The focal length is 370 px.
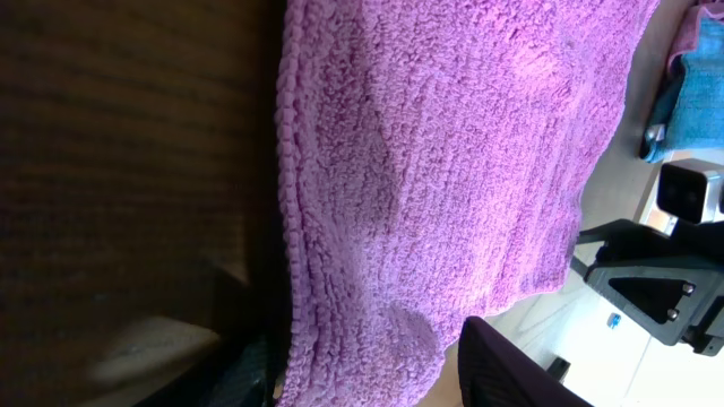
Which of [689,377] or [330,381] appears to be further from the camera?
[689,377]

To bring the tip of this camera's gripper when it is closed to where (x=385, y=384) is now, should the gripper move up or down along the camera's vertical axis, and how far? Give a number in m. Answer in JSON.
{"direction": "down", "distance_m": 0.020}

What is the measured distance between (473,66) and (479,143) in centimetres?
3.2

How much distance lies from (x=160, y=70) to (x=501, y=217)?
166mm

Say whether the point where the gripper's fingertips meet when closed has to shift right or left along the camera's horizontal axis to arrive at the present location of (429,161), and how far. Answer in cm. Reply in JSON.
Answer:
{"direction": "right", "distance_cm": 2.3}

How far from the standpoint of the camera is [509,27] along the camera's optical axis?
13.3 cm

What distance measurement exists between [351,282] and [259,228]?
0.027 m

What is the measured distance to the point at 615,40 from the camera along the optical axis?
8.94 inches

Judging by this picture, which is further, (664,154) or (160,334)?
(664,154)

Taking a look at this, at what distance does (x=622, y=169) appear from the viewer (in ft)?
1.536

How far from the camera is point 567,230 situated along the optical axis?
0.279 metres

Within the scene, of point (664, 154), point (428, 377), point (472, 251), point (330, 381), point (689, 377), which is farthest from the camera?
point (689, 377)

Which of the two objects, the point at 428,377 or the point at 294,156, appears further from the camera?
the point at 428,377

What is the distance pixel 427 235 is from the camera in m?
0.137

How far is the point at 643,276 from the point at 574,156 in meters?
0.102

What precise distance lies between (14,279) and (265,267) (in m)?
0.046

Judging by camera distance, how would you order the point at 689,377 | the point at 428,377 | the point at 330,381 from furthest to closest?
the point at 689,377
the point at 428,377
the point at 330,381

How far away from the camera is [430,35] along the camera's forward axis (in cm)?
10.6

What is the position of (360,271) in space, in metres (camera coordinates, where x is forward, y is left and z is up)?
(0.110, 0.001, -0.020)

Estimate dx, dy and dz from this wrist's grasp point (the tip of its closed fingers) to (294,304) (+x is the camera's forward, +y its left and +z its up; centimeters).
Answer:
(-1.6, 1.4, 1.2)

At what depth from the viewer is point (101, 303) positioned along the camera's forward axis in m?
0.066

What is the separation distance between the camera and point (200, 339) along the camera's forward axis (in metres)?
0.084

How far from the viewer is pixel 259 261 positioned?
8.9 centimetres

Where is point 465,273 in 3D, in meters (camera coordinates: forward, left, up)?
(0.173, -0.047, -0.032)

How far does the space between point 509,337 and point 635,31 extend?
0.801ft

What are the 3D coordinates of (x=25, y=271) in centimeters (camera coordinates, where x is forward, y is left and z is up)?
(5.7, 5.3, -1.1)

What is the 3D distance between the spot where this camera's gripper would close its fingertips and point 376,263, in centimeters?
2.8
